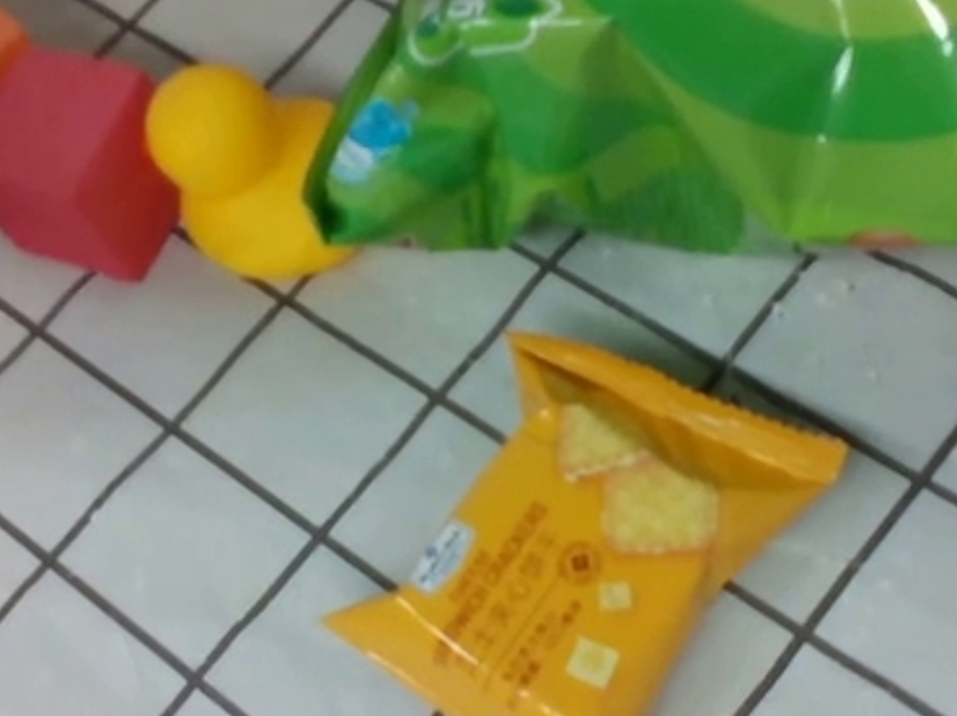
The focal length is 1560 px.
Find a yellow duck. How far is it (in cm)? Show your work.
Location: (236, 146)
Opposite edges: (231, 68), (262, 278)
Size in pixels = sqrt((262 - 231)^2 + (278 - 68)^2) = 212 px
Actual size ≈ 4.6 cm
Distance from the camera = focal length * actual size / size in pixels = 1560 * 4.6 / 212 = 33.8 cm
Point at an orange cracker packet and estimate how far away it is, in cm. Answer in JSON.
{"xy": [637, 489], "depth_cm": 28.6}
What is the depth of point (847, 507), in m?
0.305
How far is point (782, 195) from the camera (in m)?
0.288
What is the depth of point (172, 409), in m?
0.349
